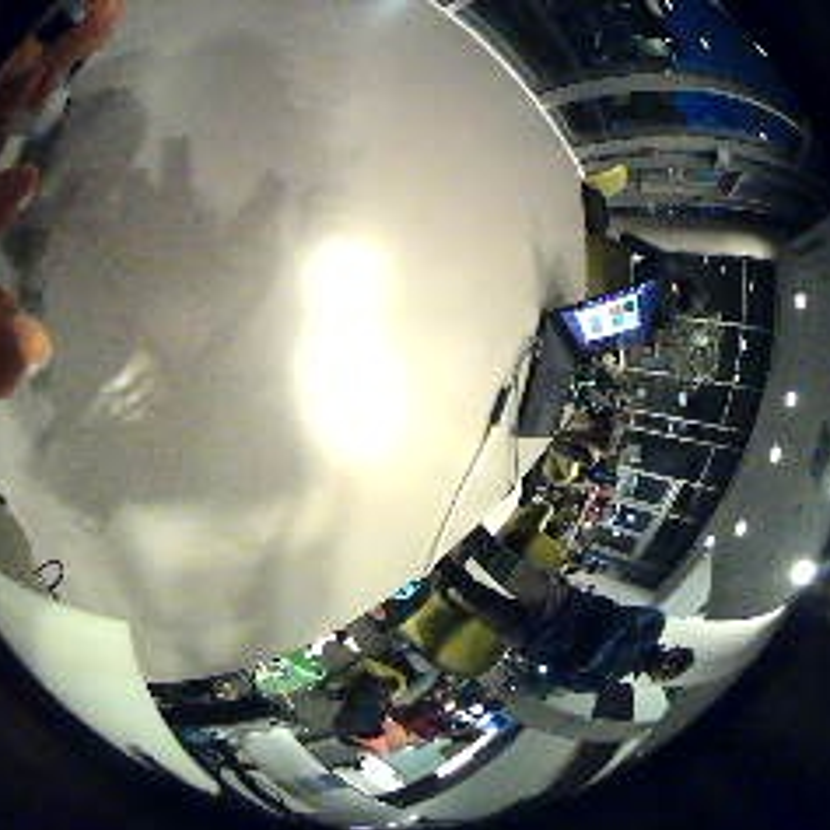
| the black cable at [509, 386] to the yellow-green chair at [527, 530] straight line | 248 cm |
